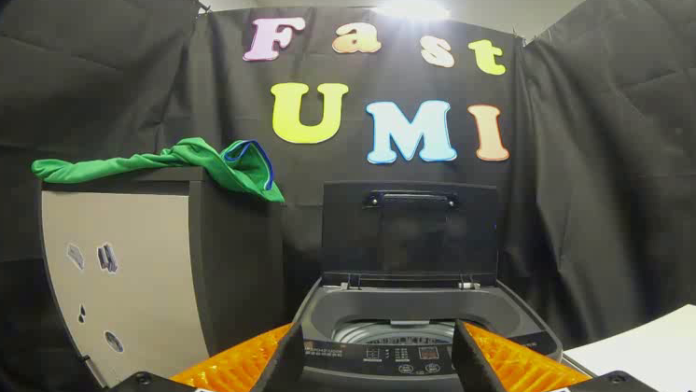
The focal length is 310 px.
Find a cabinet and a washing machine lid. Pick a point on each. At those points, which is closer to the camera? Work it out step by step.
Cabinet: at (133, 279), depth ≈ 25.8 cm
Washing machine lid: at (410, 232), depth ≈ 56.8 cm
Compare the depths: 25.8 < 56.8
Closer to the camera: cabinet
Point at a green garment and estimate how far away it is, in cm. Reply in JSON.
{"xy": [174, 156], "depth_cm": 25.4}
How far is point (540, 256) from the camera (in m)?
1.106
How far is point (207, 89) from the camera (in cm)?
101.5
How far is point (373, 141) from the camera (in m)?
1.150
